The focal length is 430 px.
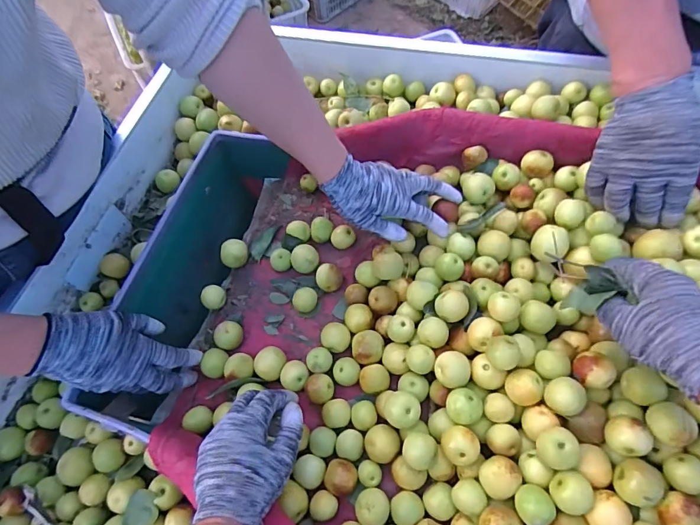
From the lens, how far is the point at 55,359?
41.3cm

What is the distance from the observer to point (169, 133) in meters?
0.66

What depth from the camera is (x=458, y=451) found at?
16.03 inches

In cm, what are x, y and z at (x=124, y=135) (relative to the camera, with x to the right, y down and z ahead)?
(-31.8, -17.9, 60.3)

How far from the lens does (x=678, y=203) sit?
1.482 ft

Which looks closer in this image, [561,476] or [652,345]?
[652,345]

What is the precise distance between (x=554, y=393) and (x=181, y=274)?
18.91 inches

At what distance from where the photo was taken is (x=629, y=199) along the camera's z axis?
1.497 ft

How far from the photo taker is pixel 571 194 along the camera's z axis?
1.775ft

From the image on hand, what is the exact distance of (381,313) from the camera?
19.95 inches

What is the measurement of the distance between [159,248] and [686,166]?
0.60m

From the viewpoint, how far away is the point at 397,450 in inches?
17.27

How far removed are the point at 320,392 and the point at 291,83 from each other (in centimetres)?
33.3

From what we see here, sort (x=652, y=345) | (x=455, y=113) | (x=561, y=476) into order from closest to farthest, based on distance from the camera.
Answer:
1. (x=652, y=345)
2. (x=561, y=476)
3. (x=455, y=113)

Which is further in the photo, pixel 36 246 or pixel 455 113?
pixel 455 113

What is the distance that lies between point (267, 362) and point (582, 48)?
623 millimetres

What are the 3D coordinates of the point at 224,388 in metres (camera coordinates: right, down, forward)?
(-0.144, 0.145, 0.493)

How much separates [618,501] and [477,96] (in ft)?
1.65

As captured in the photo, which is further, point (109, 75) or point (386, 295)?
point (109, 75)

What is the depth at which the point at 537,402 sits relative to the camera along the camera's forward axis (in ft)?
1.38

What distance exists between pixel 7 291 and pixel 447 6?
2018mm

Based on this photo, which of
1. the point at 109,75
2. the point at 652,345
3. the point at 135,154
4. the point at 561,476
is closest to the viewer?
the point at 652,345

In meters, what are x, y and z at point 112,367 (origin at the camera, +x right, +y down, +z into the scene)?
(-0.245, 0.108, 0.440)
